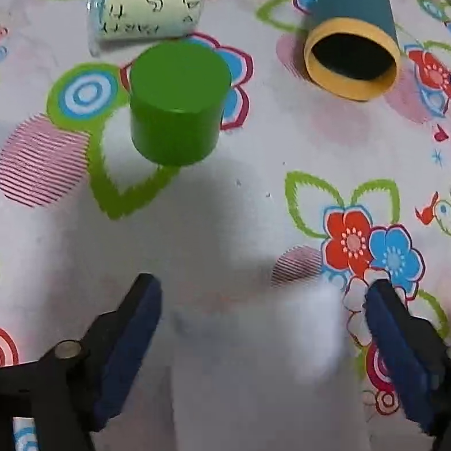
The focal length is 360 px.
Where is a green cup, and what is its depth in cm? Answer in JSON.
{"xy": [177, 101], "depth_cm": 15.4}
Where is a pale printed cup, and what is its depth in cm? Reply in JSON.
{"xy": [141, 0], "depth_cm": 18.2}
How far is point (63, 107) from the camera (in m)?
0.188
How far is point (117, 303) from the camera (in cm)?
14.8
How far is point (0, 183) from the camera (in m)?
0.156
